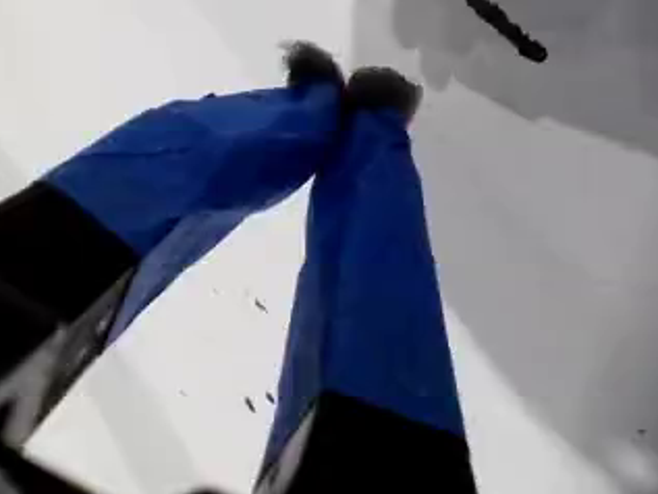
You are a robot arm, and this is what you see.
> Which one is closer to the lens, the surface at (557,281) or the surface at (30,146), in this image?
the surface at (557,281)
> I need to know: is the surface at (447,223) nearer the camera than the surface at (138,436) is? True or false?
true
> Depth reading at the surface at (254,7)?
21.5 cm
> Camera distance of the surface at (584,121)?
16.5 cm
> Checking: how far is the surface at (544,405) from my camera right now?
19.2 cm
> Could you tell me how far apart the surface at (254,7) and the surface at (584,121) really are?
8.2 cm
